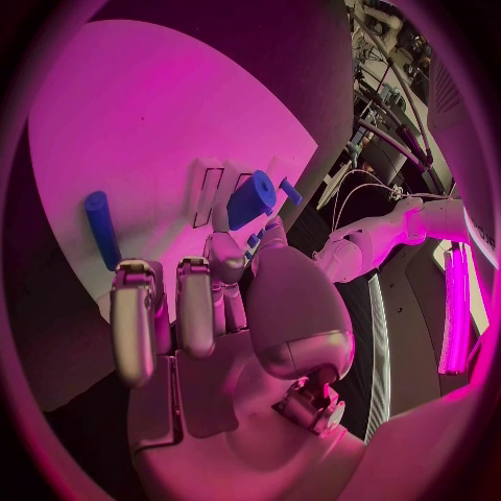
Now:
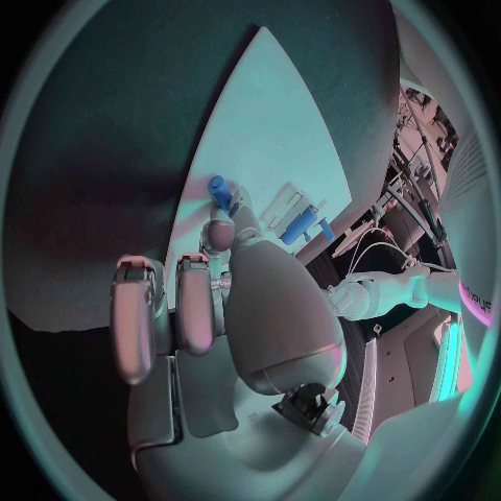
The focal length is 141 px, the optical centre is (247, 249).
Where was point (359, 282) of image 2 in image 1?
[346, 237]
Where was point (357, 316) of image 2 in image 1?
[351, 277]
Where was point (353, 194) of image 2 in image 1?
[318, 140]
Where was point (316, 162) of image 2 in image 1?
[231, 111]
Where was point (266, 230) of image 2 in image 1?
[203, 227]
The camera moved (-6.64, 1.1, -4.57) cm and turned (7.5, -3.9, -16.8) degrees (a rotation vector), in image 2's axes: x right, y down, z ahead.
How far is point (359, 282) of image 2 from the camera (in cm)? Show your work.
Same point in image 1: (346, 237)
Lens distortion: too large to triangulate
Estimated depth ≈ 33.6 cm
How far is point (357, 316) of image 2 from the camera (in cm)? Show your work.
Same point in image 1: (351, 277)
Lens distortion: too large to triangulate
Estimated depth ≈ 30.9 cm
